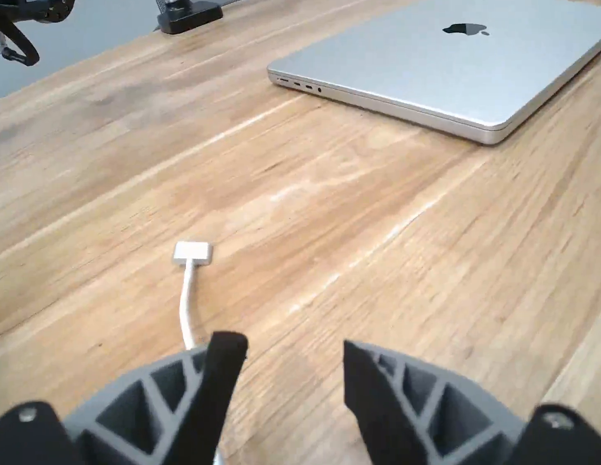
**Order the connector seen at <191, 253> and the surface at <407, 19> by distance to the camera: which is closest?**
The connector seen at <191, 253>

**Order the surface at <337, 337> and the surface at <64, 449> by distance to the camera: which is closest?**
The surface at <64, 449>

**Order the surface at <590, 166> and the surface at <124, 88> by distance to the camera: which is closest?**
The surface at <590, 166>

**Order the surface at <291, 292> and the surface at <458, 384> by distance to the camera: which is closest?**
The surface at <458, 384>

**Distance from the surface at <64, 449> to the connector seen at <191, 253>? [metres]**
0.15 m

